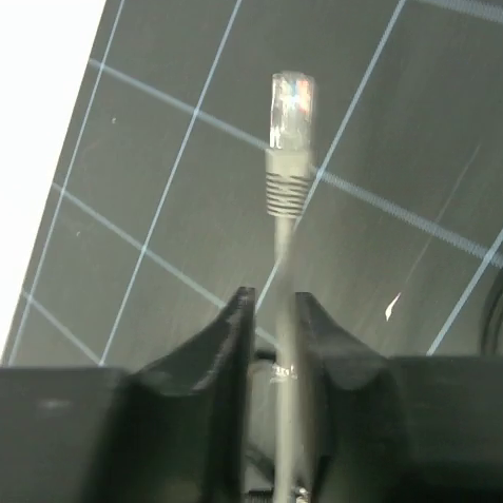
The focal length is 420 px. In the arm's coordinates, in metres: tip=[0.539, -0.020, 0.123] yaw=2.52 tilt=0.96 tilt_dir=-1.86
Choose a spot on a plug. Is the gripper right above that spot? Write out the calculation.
Plug: at (291, 102)
Going straight down, the gripper lands at: (350, 284)
Gap right in the picture: about 0.011 m (as if seen from straight overhead; perspective puts the point's pixel left of the landing spot)
Gap up in the picture: about 0.068 m
Picture right, in the arm's axes = (cos(yaw), sin(yaw)) = (cos(2.52), sin(2.52)) = (-0.813, 0.582)
Picture up, in the arm's axes = (-sin(yaw), cos(yaw)) = (-0.582, -0.813)
Move = gap right * picture right + gap up * picture up = 0.011 * (-0.813, 0.582) + 0.068 * (-0.582, -0.813) = (-0.049, -0.049) m
New position = tip + move = (0.539, -0.020) + (-0.049, -0.049) = (0.490, -0.069) m
Distance to move = sqrt((-0.049)^2 + (-0.049)^2) = 0.069 m
Lined up (within 0.02 m)? 0.069 >= 0.02, so no
